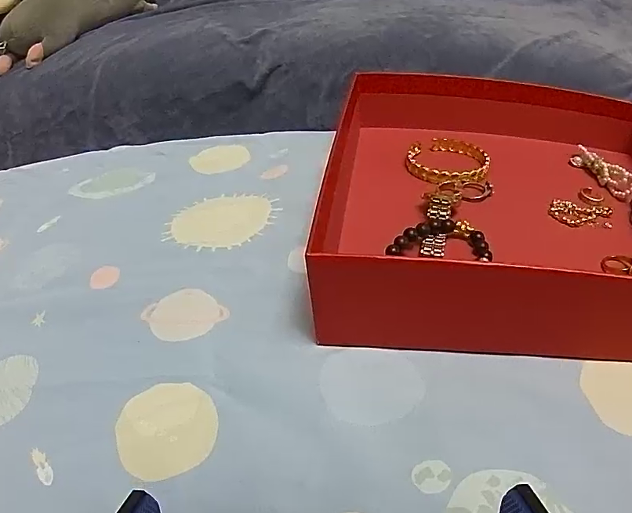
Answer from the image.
i need the depth for the point at <73, 34>
[1] 175.3 cm [2] 93.8 cm

[2]

i need the depth for the point at <397, 449>
[1] 8.1 cm [2] 16.5 cm

[2]

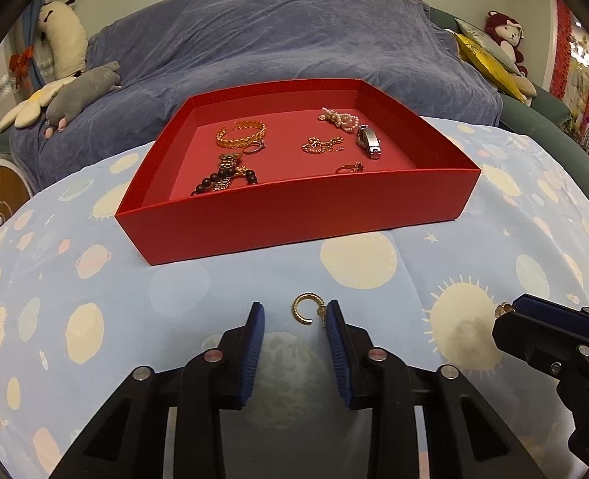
i need the depth for the point at <329, 225>
[1] 29.9 cm [2] 60.2 cm [3] 121.1 cm [4] 14.9 cm

[4]

i need the depth for the point at <347, 443>
[1] 2.8 cm [2] 7.9 cm [3] 5.6 cm [4] 4.0 cm

[2]

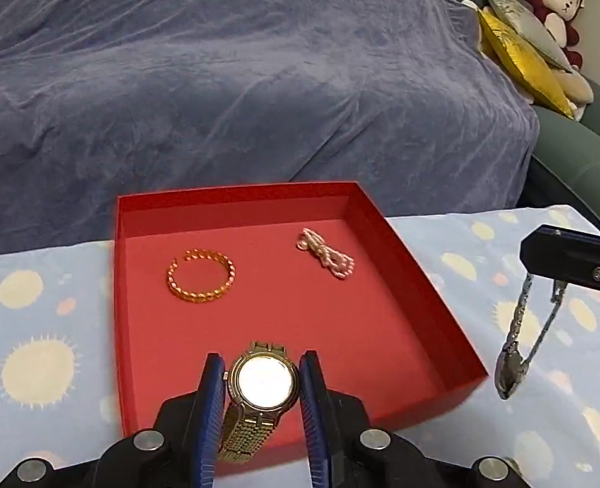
i need the depth for the point at <485, 396>
[1] 17.5 cm [2] 47.9 cm [3] 29.0 cm

[3]

i need the depth for the point at <372, 62>
[1] 164.8 cm [2] 100.3 cm

[2]

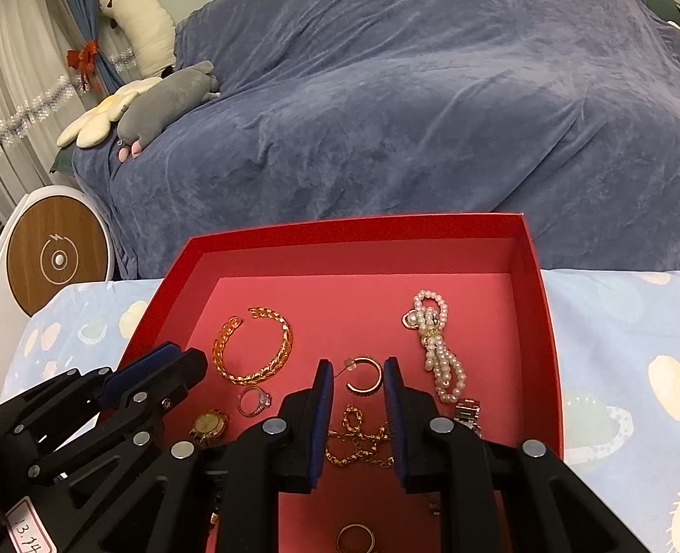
i need the depth for the point at <383, 139>
[1] 14.7 cm [2] 22.9 cm [3] 55.7 cm [4] 35.7 cm

[3]

i need the depth for the point at <417, 449>
[1] 11.7 cm [2] 4.4 cm [3] 19.2 cm [4] 7.2 cm

[4]

